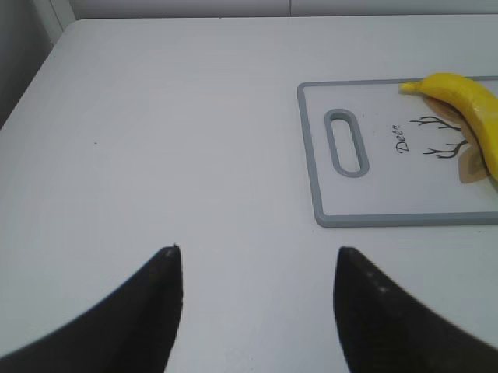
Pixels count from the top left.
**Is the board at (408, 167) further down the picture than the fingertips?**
No

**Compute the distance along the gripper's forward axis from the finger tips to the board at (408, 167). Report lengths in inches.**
Approx. 12.1 inches

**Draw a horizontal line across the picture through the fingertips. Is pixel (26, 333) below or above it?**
Below

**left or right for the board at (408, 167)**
Right

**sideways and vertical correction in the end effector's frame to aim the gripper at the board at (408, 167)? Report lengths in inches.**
Right: 6.8 inches, then down: 2.7 inches

